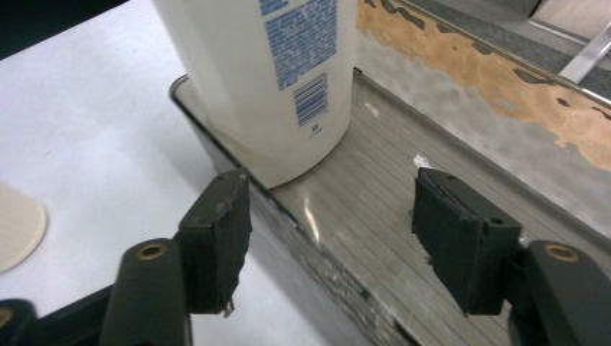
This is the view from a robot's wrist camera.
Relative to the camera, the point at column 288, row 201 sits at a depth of 21 cm.
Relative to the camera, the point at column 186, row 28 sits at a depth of 11 cm.
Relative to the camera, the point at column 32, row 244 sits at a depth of 21 cm.
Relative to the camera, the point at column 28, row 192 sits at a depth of 23 cm.
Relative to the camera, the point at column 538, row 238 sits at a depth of 19 cm.
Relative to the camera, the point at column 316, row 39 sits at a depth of 14 cm.
